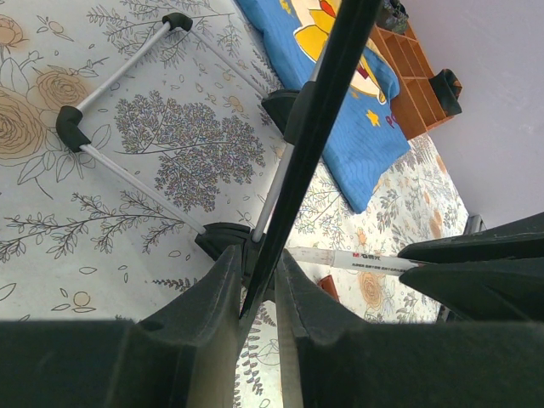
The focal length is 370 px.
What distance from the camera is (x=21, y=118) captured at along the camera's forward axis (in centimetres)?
17.9

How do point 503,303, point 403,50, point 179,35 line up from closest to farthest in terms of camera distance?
point 503,303, point 179,35, point 403,50

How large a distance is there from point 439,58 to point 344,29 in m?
0.802

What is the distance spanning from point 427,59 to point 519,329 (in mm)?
845

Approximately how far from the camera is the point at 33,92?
0.618 feet

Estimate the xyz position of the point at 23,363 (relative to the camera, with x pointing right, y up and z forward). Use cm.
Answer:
(-2.1, -1.4, 3.0)

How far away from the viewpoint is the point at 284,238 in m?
0.105

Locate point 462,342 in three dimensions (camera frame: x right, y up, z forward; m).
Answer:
(0.017, -0.012, 0.032)

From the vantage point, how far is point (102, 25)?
0.237 m

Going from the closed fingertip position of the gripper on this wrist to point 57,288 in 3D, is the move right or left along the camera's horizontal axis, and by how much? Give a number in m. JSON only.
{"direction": "left", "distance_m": 0.093}

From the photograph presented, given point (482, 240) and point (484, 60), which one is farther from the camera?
point (484, 60)

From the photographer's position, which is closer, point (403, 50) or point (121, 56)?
point (121, 56)

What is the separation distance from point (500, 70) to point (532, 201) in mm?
274

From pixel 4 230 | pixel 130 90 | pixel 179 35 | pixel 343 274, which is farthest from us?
pixel 343 274

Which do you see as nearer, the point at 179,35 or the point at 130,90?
the point at 130,90

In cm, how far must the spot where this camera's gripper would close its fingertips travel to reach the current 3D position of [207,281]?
4.8

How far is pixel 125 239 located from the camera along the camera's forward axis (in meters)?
0.197

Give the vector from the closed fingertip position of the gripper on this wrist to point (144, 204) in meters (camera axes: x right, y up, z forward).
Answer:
(-0.070, 0.020, 0.065)

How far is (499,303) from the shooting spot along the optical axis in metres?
0.189

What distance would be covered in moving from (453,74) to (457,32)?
0.099 m

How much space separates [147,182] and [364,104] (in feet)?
1.148

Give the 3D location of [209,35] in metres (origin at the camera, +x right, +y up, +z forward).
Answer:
(-0.055, 0.148, 0.319)

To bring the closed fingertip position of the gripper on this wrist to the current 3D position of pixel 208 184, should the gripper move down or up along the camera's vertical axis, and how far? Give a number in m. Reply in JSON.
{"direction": "up", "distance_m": 0.034}

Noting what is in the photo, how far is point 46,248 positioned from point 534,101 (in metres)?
0.835

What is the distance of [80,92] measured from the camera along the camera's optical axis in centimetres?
20.8

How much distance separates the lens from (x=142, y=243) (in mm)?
203

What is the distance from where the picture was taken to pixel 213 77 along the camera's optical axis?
0.303 m
